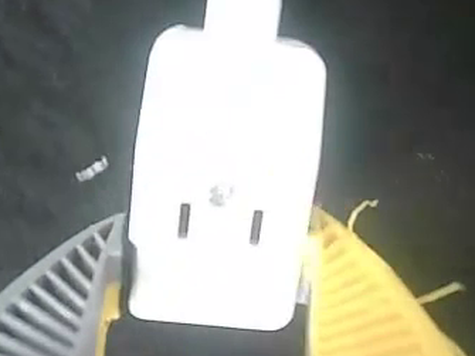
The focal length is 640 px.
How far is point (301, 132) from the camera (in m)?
0.113
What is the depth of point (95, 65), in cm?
12.3
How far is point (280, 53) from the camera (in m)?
0.110
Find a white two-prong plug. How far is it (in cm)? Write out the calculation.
Location: (228, 135)
Endpoints: (135, 147), (316, 170)
Size in pixels = sqrt((316 - 135)^2 + (170 - 147)^2) = 182 px
True size ≈ 3.2 cm
Depth = focal length * true size / size in pixels = 640 * 3.2 / 182 = 11.3 cm
